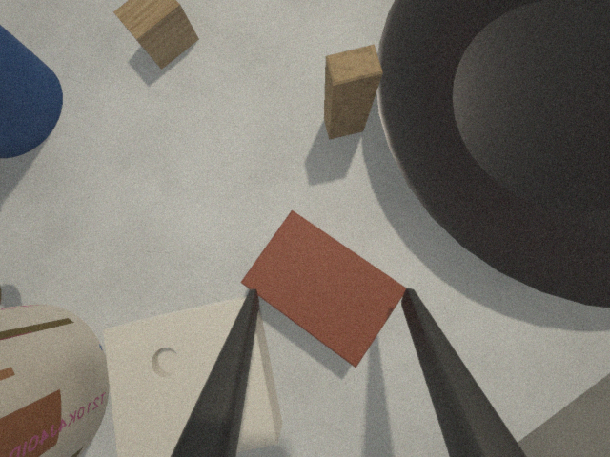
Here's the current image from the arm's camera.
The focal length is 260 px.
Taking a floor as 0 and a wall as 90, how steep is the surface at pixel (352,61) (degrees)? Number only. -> 0
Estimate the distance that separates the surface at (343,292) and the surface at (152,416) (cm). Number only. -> 11
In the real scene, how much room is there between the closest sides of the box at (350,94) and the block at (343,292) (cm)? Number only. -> 5
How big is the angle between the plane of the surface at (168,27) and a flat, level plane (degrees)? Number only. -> 90
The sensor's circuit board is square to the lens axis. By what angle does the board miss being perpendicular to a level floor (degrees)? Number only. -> 82
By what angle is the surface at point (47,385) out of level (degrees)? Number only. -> 89
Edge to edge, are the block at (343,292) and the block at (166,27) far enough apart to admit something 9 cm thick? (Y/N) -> Y
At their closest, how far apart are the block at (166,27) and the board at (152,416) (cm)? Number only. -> 15
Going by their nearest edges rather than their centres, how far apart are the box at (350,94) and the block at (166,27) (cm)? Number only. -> 10
